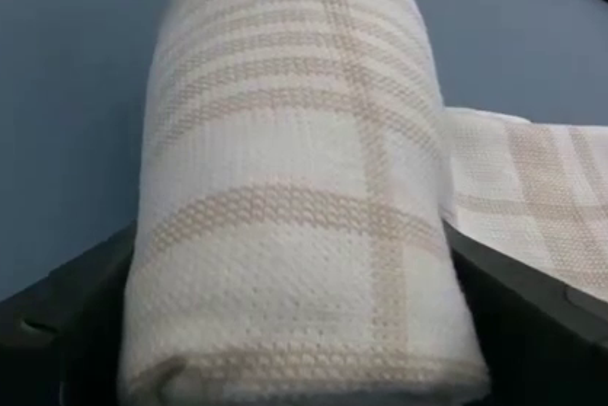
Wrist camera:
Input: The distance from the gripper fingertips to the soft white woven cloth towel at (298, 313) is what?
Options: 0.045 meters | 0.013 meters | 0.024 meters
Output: 0.045 meters
